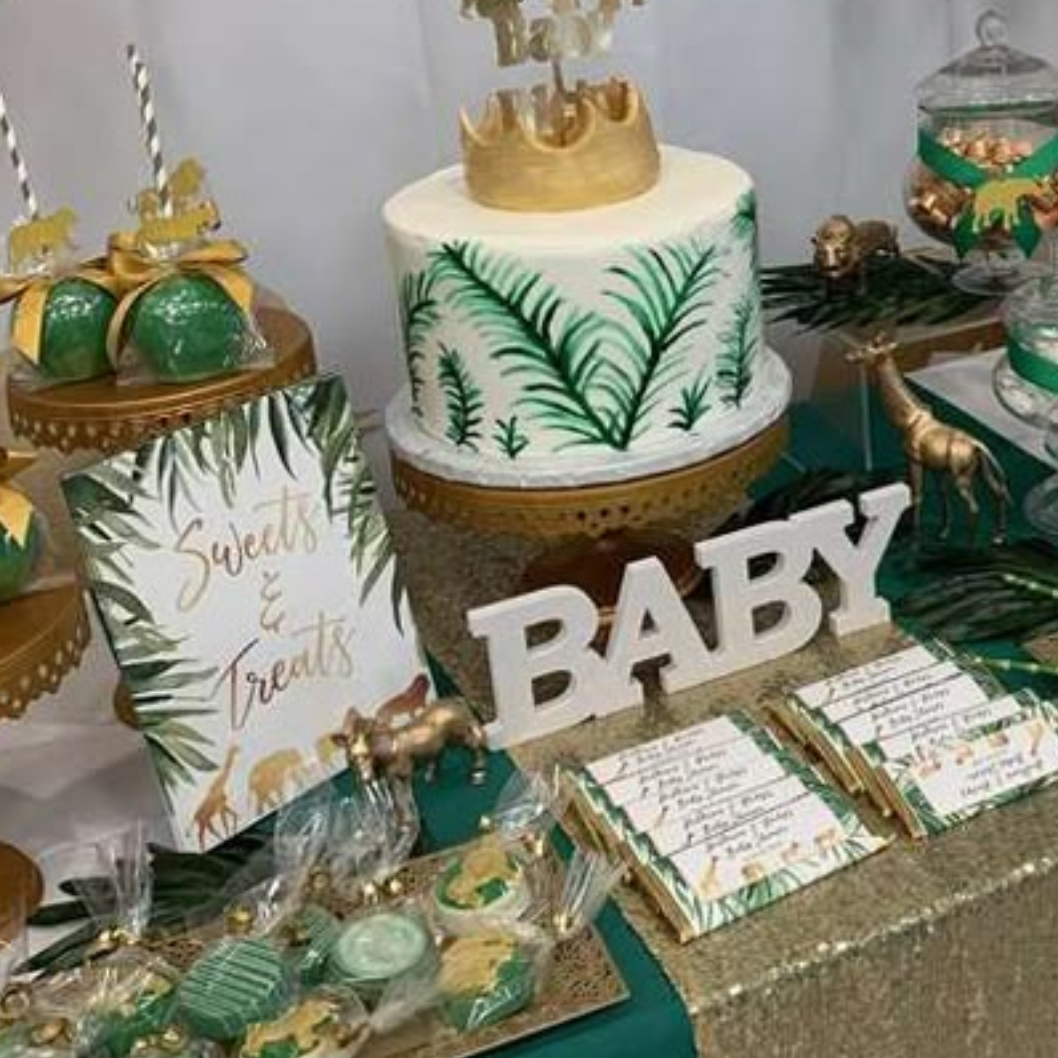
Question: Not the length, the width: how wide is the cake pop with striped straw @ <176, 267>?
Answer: 0.08 m

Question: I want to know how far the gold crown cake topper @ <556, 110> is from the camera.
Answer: 1.80 m

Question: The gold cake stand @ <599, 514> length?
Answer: 0.23 m

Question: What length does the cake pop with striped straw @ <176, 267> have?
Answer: 0.21 m

